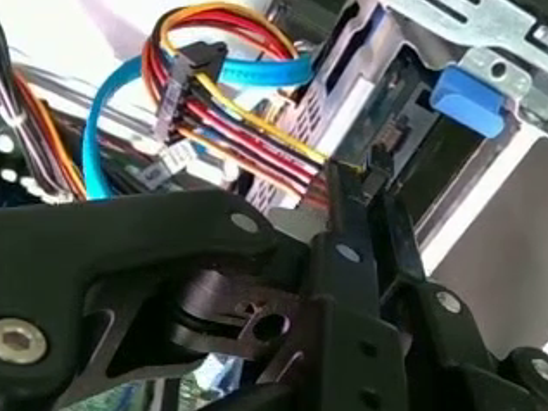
Prompt: depth of the spot at (x=344, y=339)
Measure in cm. A rough figure will do.
Response: ~9 cm

Prompt: Is it the spot at (x=452, y=259) or the spot at (x=429, y=16) that's farther from the camera?
Response: the spot at (x=452, y=259)

Prompt: From where the camera sits, does the spot at (x=516, y=389) lie nearer than the spot at (x=239, y=151)? (yes/no)
Response: yes

Prompt: distance the spot at (x=519, y=297) and the spot at (x=344, y=339)
Measure in cm. A rough figure will do.
Response: ~16 cm

Prompt: What depth does the camera see the spot at (x=374, y=309) at? Measure in cm. A rough figure will do.
Response: ~11 cm

Prompt: What distance is there between the spot at (x=429, y=16) and the spot at (x=516, y=389)? Measure in cm. A rough figure will do.
Response: ~7 cm

Prompt: Tell me the distance from the camera to the spot at (x=519, y=297). Measure in cm. A rough figure will do.
Response: ~23 cm

Prompt: Kindly provide the distance between the spot at (x=452, y=259) and the spot at (x=374, y=309). Measure in cm. A rough figure will do.
Response: ~19 cm

